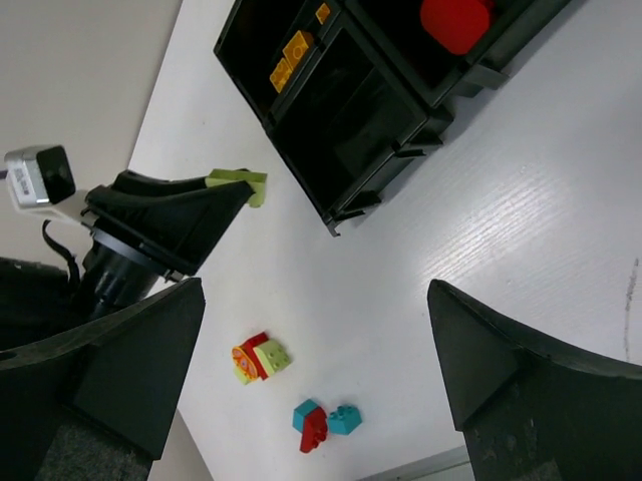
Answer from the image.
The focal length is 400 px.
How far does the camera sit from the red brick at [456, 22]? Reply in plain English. The camera is separated from the red brick at [456, 22] by 299 mm.
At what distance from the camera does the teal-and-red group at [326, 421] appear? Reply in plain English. Relative to the camera, the teal-and-red group at [326, 421] sits at a depth of 508 mm.
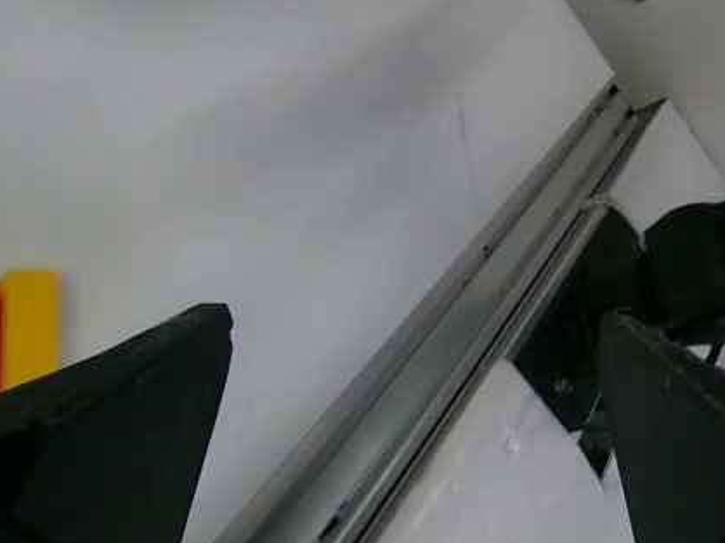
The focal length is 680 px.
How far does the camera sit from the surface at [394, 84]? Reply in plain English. The camera is separated from the surface at [394, 84] by 482 mm.
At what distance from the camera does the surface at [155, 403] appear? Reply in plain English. Relative to the camera, the surface at [155, 403] sits at a depth of 118 mm.
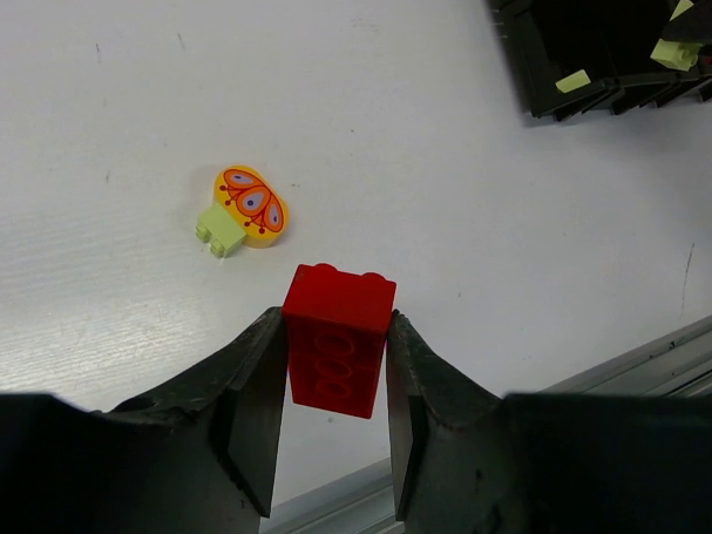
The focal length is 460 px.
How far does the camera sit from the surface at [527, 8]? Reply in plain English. The camera is separated from the surface at [527, 8] by 458 mm.
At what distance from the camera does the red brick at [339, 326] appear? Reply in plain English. Relative to the camera, the red brick at [339, 326] sits at a depth of 135 mm.
